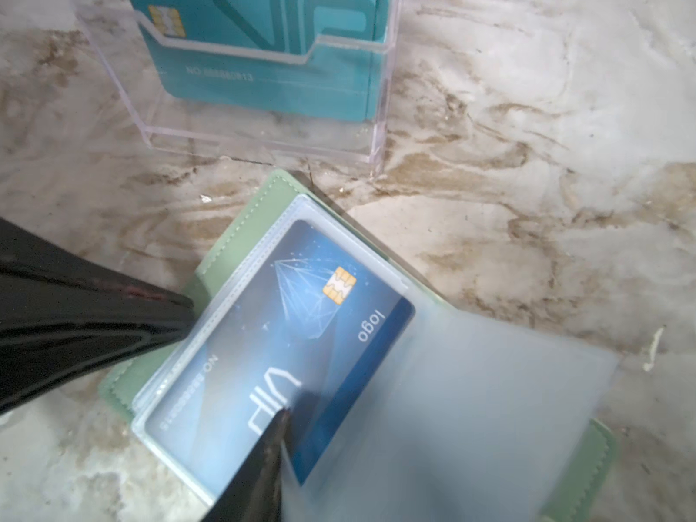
Input: The spot at (378,186) — depth, in inches? Just the number.
Output: 5.0
Input: How far from the camera would you say the spot at (20,401) is, in inches? Just the number.
Output: 3.4
Input: How far off is the spot at (564,77) from whoever took this picture, in inches? Just the number.
Output: 5.4
Input: Give the 3D distance separating the spot at (639,286) and the spot at (257,408). In inches, please. Just the number.
Output: 6.1
Input: Estimate how far from the lens the spot at (420,155) is. In inches, please. Just the number.
Output: 5.1
Input: distance from camera to the spot at (257,408), in inches? Just the number.
Output: 3.9
